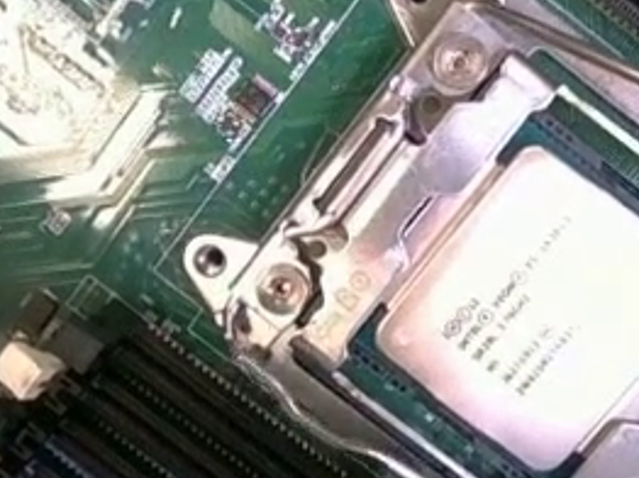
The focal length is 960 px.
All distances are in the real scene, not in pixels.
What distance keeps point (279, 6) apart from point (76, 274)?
5.7 cm

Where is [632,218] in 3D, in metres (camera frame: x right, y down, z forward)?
(0.048, -0.003, 0.149)

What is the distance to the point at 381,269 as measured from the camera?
0.15 meters

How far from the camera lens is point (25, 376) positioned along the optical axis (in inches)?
5.87

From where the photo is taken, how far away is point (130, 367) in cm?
16.2

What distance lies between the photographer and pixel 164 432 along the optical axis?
16.3cm

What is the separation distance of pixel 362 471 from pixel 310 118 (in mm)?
61

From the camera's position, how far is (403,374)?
0.16m

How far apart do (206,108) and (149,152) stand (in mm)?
12

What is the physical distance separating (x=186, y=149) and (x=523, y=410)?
0.07m

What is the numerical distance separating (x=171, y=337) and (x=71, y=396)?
0.02 m

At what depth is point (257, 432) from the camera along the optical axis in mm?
163

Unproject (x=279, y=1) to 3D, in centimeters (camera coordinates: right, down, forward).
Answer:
(-0.7, -3.8, 15.6)

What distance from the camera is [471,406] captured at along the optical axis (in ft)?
0.51

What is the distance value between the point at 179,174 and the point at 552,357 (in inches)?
2.68

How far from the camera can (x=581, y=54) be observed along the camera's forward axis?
0.14m

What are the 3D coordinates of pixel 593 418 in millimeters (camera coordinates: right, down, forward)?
(44, 29, 153)

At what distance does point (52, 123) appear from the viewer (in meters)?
0.16
